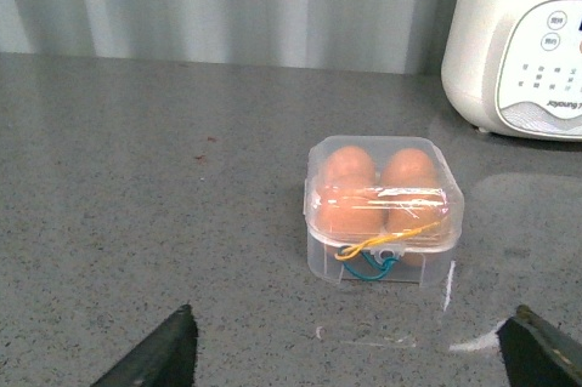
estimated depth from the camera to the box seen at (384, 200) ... 12 inches
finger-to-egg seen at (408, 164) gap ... 10 inches
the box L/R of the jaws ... right
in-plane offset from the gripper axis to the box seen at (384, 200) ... 2 inches to the right; 3 inches down
